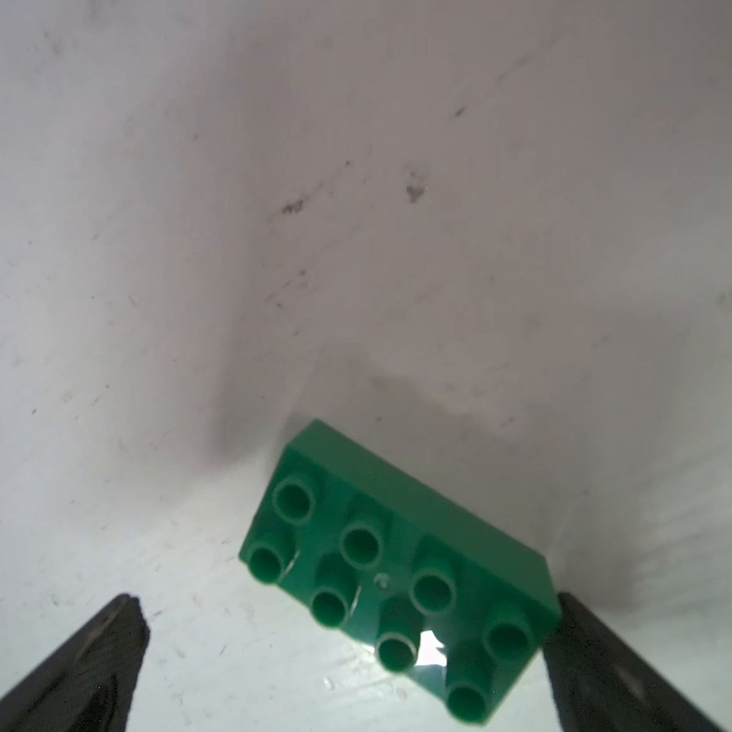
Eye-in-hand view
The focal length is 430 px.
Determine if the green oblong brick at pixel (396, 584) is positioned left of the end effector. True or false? false
